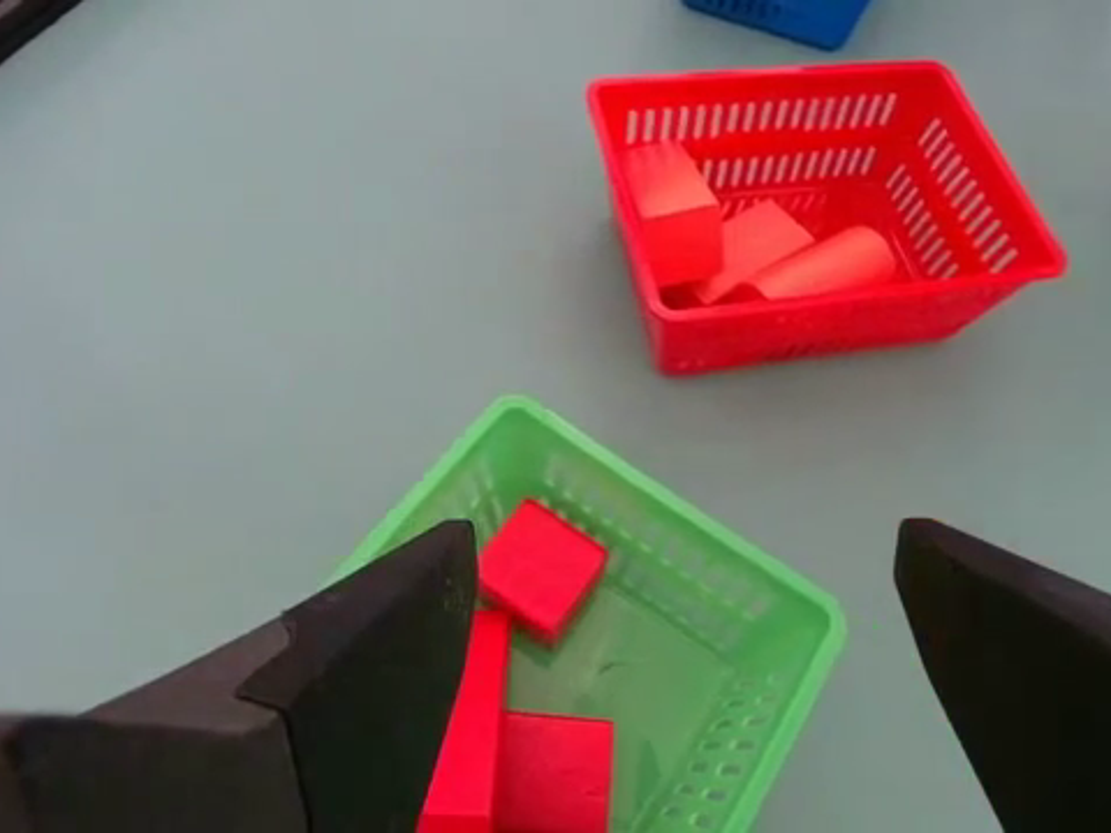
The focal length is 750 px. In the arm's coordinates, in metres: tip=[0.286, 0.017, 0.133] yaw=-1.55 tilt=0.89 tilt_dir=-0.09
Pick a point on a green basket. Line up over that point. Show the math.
Green basket: pixel (660, 672)
Going straight down, the gripper lands at: (595, 717)
Error right in the image ≈ 0.020 m
Error up in the image ≈ 0.015 m
Image right, in the arm's axes = (cos(yaw), sin(yaw)) = (cos(-1.55), sin(-1.55)) = (0.021, -1.000)
Image up, in the arm's axes = (-sin(yaw), cos(yaw)) = (1.000, 0.021)
Move = error right · image right + error up · image up = 0.020 · (0.021, -1.000) + 0.015 · (1.000, 0.021) = (0.015, -0.020) m
Goal = tip + move = (0.286, 0.017) + (0.015, -0.020) = (0.301, -0.003) m
Distance to move = √(0.015² + (-0.020)²) = 0.025 m
Lined up already (within 0.02 m)? 0.025 ≥ 0.02, so no
